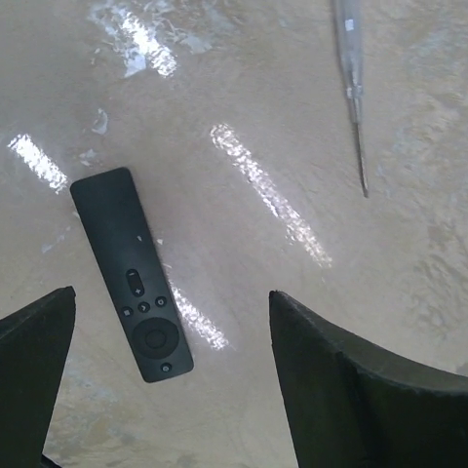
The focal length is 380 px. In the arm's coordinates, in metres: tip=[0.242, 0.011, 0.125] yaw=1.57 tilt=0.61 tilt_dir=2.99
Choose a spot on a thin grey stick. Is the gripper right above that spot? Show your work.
Thin grey stick: at (353, 88)
Spot straight below the gripper: (159, 235)
Offset right in the picture ≈ 0.124 m
Offset up in the picture ≈ 0.095 m
Picture right, in the arm's axes = (cos(yaw), sin(yaw)) = (cos(1.57), sin(1.57)) = (0.001, 1.000)
Picture up, in the arm's axes = (-sin(yaw), cos(yaw)) = (-1.000, 0.001)
Move = offset right × picture right + offset up × picture up = 0.124 × (0.001, 1.000) + 0.095 × (-1.000, 0.001) = (-0.095, 0.124) m
Target = tip + move = (0.242, 0.011) + (-0.095, 0.124) = (0.147, 0.135) m
Length of the move = √((-0.095)² + 0.124²) = 0.156 m
Lined up (within 0.02 m)? 0.156 ≥ 0.02, so no
